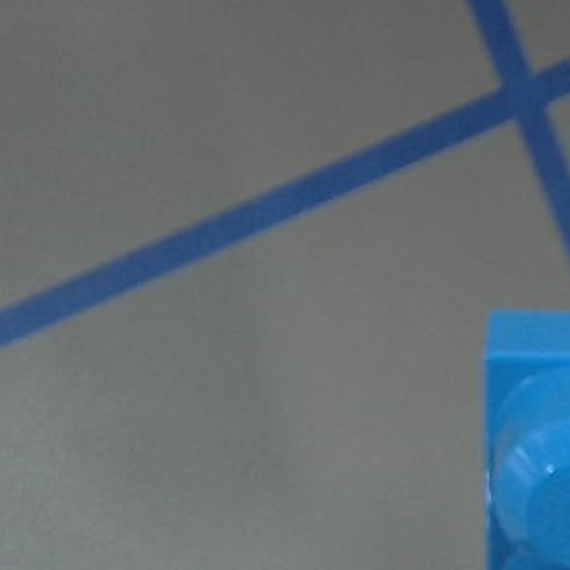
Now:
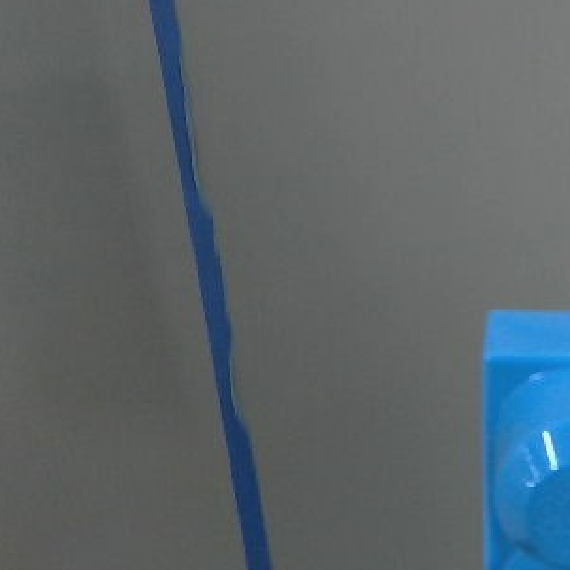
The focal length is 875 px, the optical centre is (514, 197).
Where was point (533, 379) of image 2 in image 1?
moved
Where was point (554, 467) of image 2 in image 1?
moved
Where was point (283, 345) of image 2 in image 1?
out of view
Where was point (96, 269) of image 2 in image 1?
out of view
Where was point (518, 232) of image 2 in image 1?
out of view
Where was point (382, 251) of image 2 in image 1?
out of view
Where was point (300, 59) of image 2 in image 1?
out of view
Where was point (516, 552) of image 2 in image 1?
moved
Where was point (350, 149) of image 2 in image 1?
out of view
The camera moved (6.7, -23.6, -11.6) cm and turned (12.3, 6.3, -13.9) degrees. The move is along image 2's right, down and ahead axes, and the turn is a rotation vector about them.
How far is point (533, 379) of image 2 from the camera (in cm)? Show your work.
Match in image 1: it moved, so can't triangulate
Depth by eye: about 14.4 cm
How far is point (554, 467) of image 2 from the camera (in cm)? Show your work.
Match in image 1: it moved, so can't triangulate
Depth by eye: about 12.8 cm
